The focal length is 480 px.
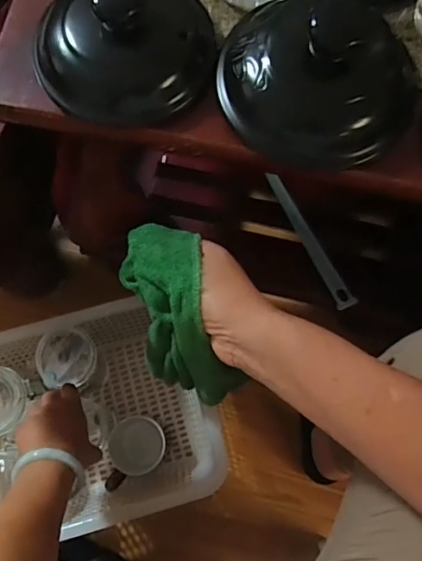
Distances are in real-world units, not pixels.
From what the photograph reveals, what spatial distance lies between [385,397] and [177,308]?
153 millimetres

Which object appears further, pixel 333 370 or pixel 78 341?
pixel 78 341

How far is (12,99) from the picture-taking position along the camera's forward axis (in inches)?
14.23

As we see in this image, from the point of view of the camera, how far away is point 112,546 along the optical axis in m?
0.724

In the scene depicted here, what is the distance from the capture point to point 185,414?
78.3cm

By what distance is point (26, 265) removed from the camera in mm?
697

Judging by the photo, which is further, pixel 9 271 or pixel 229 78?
pixel 9 271

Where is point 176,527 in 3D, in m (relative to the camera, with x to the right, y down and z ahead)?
(-0.055, 0.393, 0.747)

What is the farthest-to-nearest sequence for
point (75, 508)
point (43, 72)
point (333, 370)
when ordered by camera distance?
point (75, 508) > point (43, 72) > point (333, 370)

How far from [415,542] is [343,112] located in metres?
0.334

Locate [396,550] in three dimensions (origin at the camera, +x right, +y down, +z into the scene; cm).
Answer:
(15.0, 21.9, 38.4)

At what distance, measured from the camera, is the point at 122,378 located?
0.797 meters

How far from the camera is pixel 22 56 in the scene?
14.54 inches

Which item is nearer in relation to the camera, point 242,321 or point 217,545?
point 242,321

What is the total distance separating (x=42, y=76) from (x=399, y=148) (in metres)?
0.265

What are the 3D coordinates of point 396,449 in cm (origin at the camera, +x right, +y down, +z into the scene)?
(11.9, 10.9, 30.7)

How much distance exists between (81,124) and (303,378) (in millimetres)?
246

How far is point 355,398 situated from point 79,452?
379mm

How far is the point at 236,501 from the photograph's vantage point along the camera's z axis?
0.757 m

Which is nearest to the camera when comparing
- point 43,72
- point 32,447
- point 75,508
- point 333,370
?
point 333,370

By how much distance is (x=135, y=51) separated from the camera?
35.1cm

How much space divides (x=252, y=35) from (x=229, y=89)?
4.1 cm

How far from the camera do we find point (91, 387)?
2.601 ft
